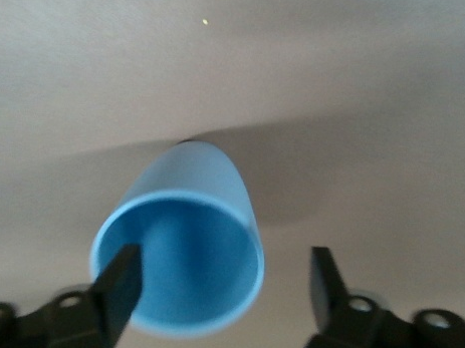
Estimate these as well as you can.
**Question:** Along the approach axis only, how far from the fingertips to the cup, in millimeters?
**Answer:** The gripper's remaining advance to be level with the cup is 110 mm.

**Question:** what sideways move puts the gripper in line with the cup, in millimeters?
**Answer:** Measured left/right from the fingertips, the cup sits 34 mm left.

